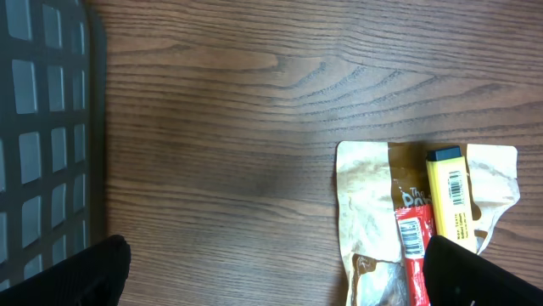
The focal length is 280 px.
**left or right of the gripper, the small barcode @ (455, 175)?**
Right, as far as I can tell.

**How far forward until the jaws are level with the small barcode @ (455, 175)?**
That'd be 10.4 cm.

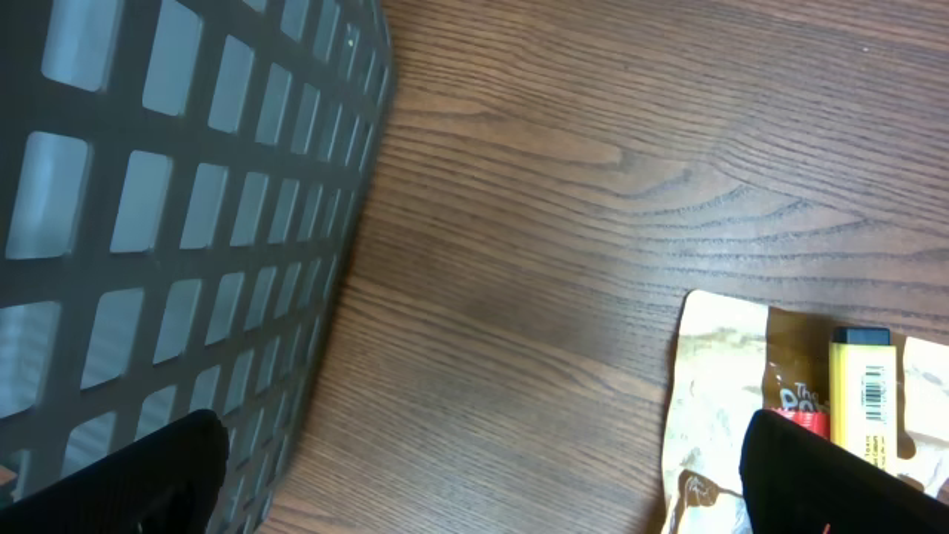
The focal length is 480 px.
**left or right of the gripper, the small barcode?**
Right, as far as I can tell.

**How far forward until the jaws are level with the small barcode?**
That'd be 10.6 cm.

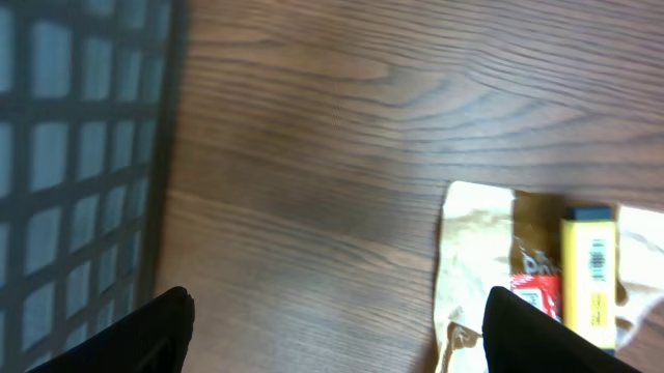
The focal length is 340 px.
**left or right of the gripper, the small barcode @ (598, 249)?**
Right, as far as I can tell.

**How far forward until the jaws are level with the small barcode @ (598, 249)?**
That'd be 8.6 cm.

